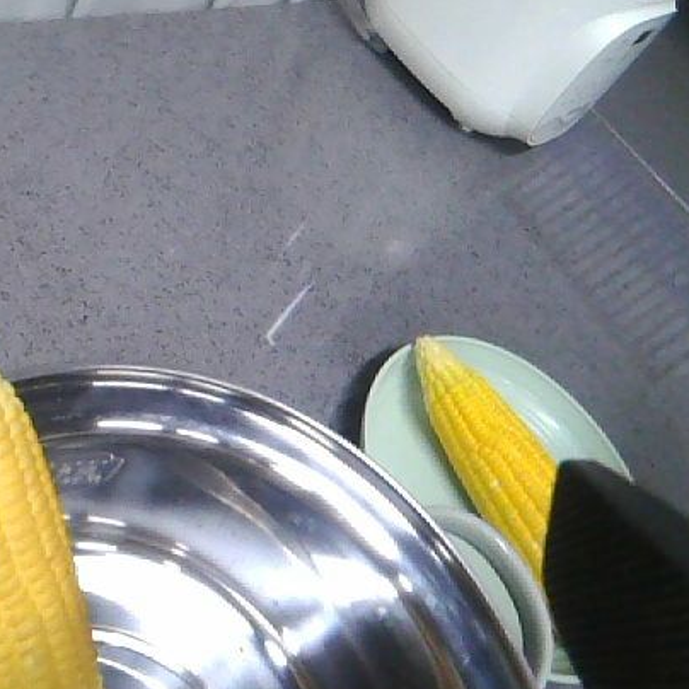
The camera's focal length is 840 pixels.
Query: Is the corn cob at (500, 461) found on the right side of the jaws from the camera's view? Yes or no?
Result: Yes.
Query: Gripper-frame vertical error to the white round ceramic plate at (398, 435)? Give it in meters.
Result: Down: 0.169 meters.
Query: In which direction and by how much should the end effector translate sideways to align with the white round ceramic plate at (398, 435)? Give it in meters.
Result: Right: 0.081 meters.
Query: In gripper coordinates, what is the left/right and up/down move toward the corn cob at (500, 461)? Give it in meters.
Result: Right: 0.129 meters and down: 0.164 meters.
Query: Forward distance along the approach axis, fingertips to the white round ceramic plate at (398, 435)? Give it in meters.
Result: About 0.318 meters.
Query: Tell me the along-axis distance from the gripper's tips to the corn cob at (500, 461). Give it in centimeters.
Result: About 28.3 centimeters.
